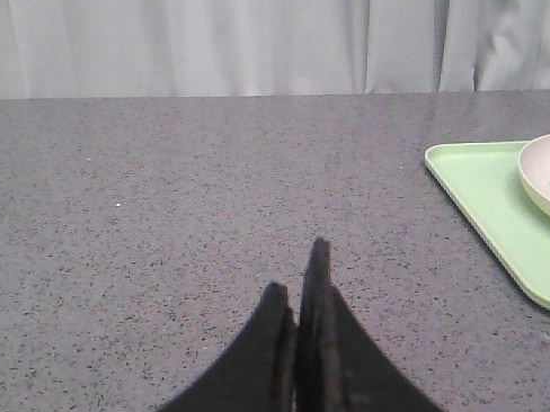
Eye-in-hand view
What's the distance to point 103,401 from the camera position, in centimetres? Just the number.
32.1
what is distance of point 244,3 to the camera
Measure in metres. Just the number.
0.706
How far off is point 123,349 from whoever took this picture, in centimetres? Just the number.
35.6
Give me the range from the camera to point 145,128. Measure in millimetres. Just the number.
659
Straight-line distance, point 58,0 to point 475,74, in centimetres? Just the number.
56.8
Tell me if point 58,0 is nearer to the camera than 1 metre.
Yep
